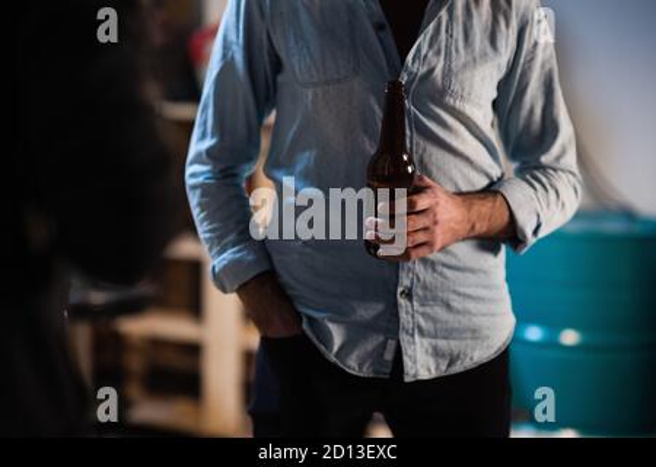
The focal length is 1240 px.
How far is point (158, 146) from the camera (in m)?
1.314
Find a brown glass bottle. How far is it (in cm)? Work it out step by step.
Pixel: (391, 152)
Opposite edges: (376, 257), (398, 80)
Size in pixels = sqrt((398 - 376)^2 + (257 - 80)^2) = 178 px
Real size: about 23.3 cm
Distance from the camera = focal length * real size / size in pixels = 1240 * 23.3 / 178 = 162.3 cm
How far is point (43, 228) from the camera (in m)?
1.326
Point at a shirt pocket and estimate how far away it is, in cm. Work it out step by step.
Pixel: (474, 63)
Opposite edges: (473, 104), (475, 24)
Size in pixels = sqrt((475 - 473)^2 + (104 - 24)^2) = 80 px
Real size: about 11.1 cm
Distance from the camera = focal length * real size / size in pixels = 1240 * 11.1 / 80 = 172.1 cm
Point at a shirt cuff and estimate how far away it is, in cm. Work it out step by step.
Pixel: (521, 212)
Opposite edges: (512, 178), (529, 247)
Size in pixels = sqrt((529 - 512)^2 + (247 - 178)^2) = 71 px
Real size: about 9.8 cm
Distance from the camera = focal length * real size / size in pixels = 1240 * 9.8 / 71 = 171.2 cm
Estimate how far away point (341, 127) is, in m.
1.697
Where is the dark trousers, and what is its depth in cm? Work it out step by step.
Pixel: (356, 400)
Opposite edges: (254, 391), (508, 406)
Size in pixels = sqrt((508 - 254)^2 + (406 - 391)^2) = 254 px
Real size: about 35.5 cm
Distance from the camera = focal length * real size / size in pixels = 1240 * 35.5 / 254 = 173.3 cm
